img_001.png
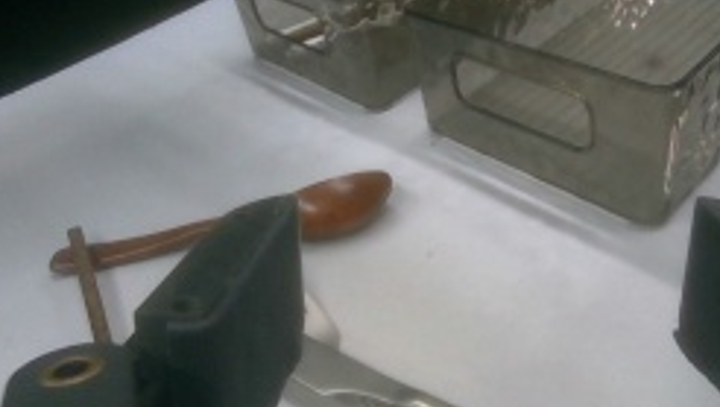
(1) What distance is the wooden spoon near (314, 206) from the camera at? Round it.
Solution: 12 inches
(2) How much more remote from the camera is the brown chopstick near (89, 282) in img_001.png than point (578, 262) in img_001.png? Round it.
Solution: 2 inches
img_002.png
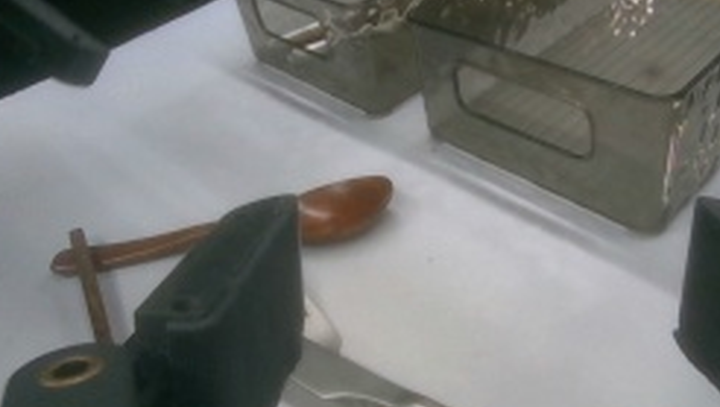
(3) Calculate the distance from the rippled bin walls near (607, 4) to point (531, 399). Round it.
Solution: 13 inches
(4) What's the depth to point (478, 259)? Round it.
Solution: 12 inches
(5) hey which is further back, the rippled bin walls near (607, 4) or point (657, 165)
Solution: The rippled bin walls near (607, 4)
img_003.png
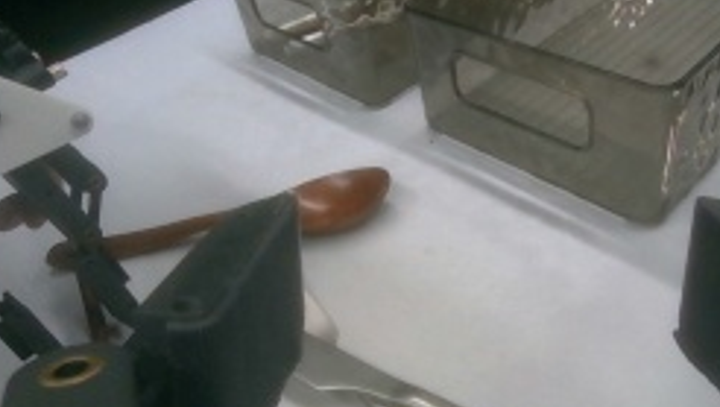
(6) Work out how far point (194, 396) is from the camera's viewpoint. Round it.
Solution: 3 inches
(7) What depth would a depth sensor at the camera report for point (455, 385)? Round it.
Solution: 10 inches
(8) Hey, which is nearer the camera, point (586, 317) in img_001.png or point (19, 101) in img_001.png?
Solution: Point (586, 317) in img_001.png
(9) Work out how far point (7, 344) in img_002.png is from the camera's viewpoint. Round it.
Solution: 13 inches
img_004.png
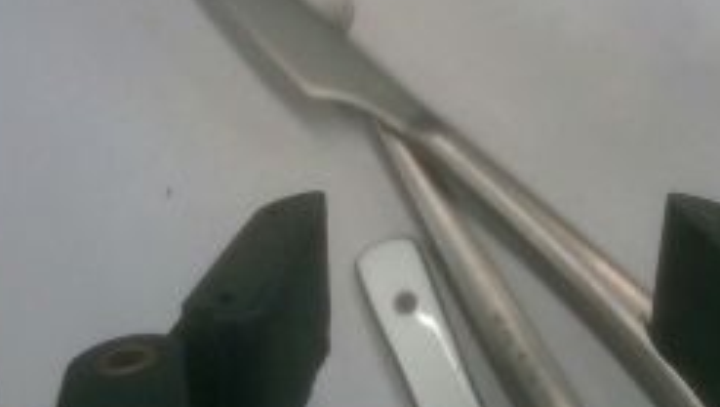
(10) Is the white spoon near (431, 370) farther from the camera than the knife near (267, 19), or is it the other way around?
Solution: The knife
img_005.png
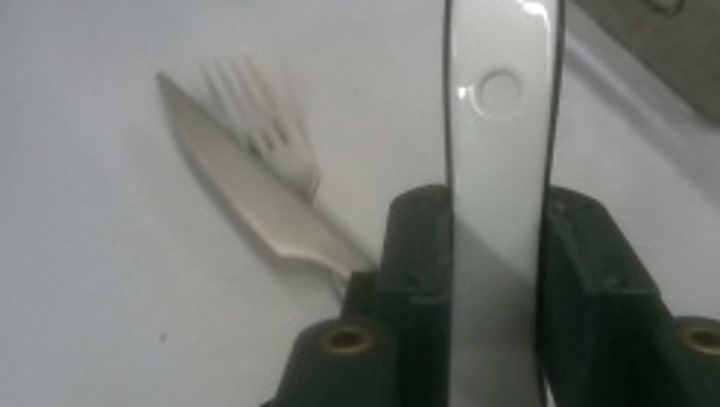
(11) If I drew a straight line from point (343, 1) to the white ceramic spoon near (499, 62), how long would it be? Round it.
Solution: 8 inches
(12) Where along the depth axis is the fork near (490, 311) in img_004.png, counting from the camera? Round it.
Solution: 6 inches
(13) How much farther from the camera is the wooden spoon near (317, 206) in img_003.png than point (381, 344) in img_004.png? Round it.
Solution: 6 inches
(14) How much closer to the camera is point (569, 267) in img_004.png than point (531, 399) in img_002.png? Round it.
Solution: 3 inches
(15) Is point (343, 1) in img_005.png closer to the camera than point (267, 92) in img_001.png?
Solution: Yes
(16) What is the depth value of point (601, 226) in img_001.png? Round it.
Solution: 11 inches
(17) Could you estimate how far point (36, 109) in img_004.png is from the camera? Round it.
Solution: 8 inches
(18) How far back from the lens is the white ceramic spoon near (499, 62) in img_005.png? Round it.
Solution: 3 inches
